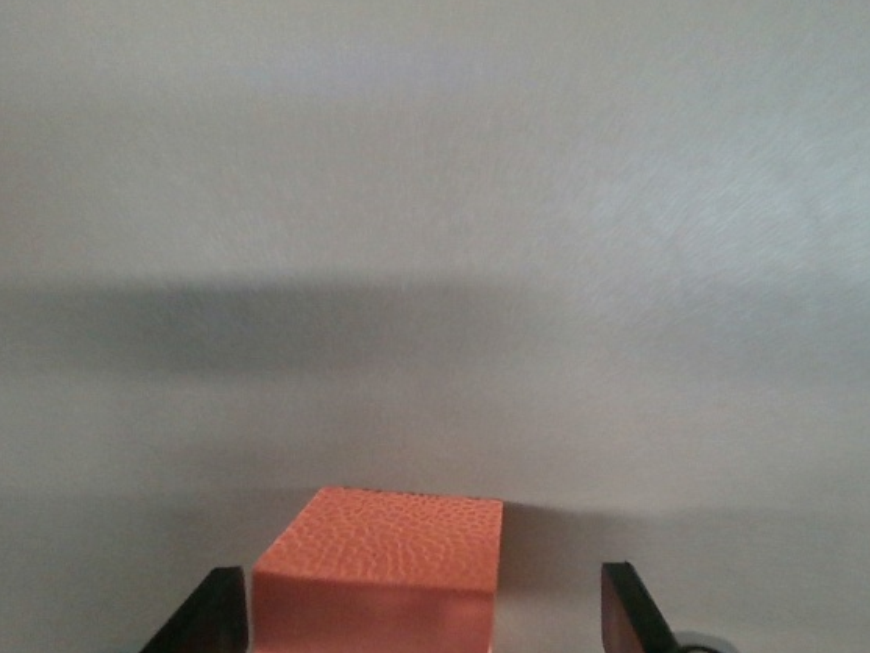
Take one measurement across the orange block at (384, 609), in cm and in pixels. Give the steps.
True size ~ 5.5 cm
Opposite edges: (252, 603), (492, 615)
Size in pixels = sqrt((492 - 252)**2 + (615 - 603)**2) = 240 px
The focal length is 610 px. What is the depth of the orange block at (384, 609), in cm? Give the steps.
Depth = focal length * true size / size in pixels = 610 * 5.5 / 240 = 14.0 cm
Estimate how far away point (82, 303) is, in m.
0.20
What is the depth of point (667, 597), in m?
0.20
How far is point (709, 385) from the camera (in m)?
0.19
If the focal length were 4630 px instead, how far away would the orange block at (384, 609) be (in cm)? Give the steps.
Depth = focal length * true size / size in pixels = 4630 * 5.5 / 240 = 106.1 cm
